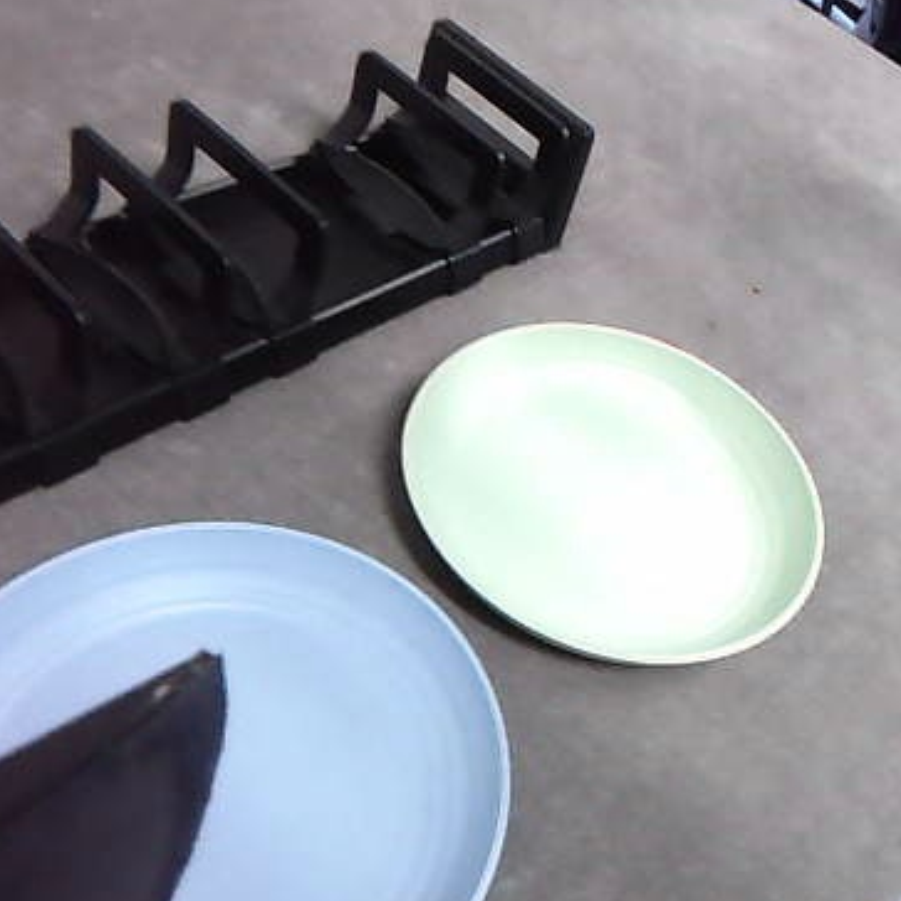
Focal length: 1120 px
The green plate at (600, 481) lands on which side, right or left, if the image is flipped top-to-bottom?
right

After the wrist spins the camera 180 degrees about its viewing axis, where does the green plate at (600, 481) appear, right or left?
left

